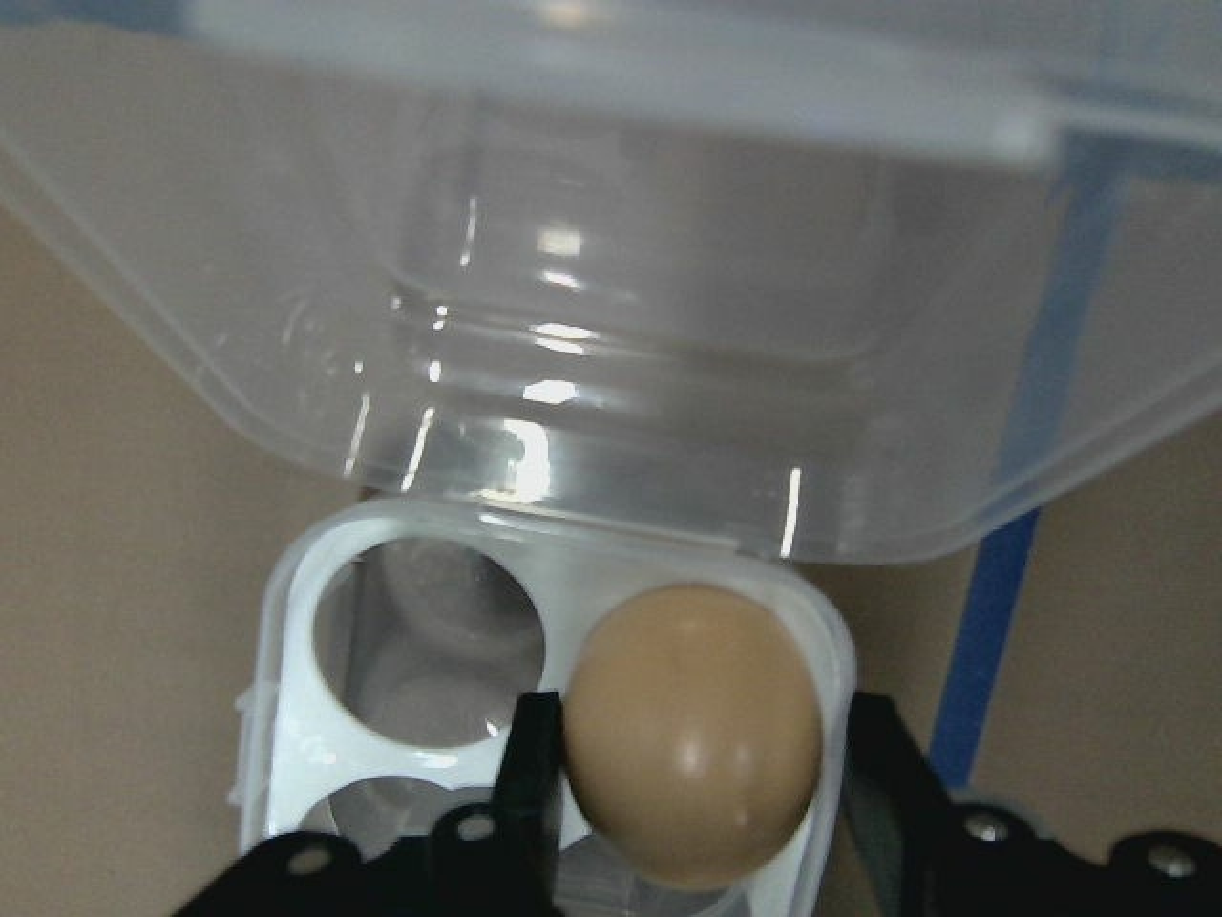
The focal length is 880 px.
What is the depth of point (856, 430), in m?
0.176
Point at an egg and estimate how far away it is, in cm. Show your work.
Pixel: (692, 734)
Edges: (566, 737), (821, 737)
Size in the image = 821 - 566 = 255 px
Physical size ≈ 3.9 cm
Distance from the camera = focal length * physical size / size in the image = 880 * 3.9 / 255 = 13.5 cm
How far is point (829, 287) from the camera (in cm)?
17.0
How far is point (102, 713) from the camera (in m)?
0.196
